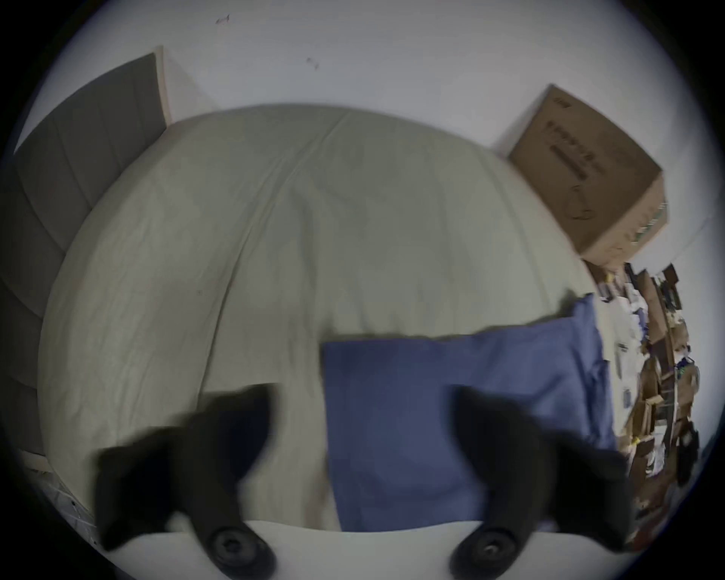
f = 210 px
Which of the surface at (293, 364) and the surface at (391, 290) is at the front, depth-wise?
surface at (293, 364)
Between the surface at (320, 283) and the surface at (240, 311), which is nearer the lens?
surface at (240, 311)
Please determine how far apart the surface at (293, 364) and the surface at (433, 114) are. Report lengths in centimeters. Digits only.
94.4
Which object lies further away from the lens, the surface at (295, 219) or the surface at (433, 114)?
surface at (433, 114)
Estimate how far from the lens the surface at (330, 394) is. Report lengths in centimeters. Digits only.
18.3
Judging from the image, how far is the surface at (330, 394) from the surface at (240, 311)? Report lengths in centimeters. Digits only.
12.6
